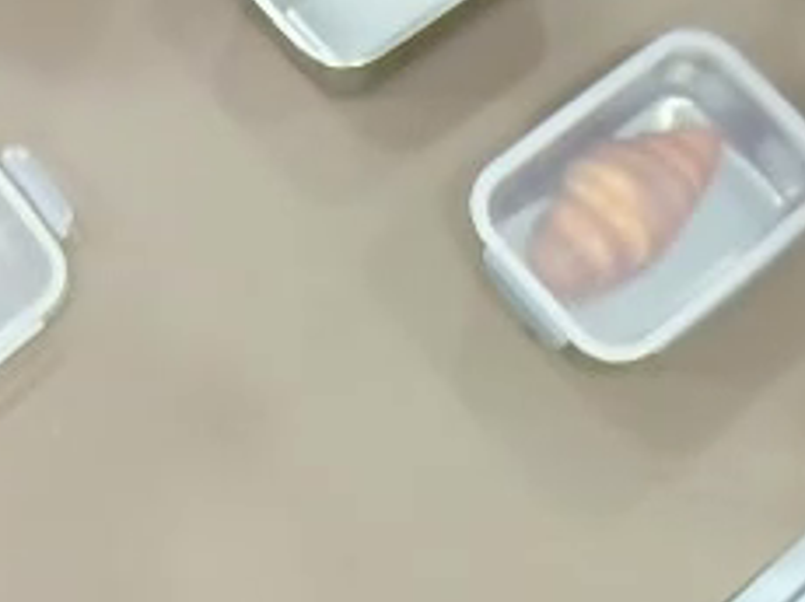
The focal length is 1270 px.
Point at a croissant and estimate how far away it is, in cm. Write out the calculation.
Position in the image: (624, 204)
Endpoints: (564, 173), (677, 236)
Apparent span = √((677 − 564)² + (236 − 173)²) = 129 px
True span ≈ 7.6 cm
Distance = focal length × true span ÷ apparent span = 1270 × 7.6 ÷ 129 = 74.8 cm
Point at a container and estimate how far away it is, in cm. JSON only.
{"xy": [771, 180], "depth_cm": 71.7}
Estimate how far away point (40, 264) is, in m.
0.723
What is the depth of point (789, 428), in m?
0.698
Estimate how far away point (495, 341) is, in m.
0.714
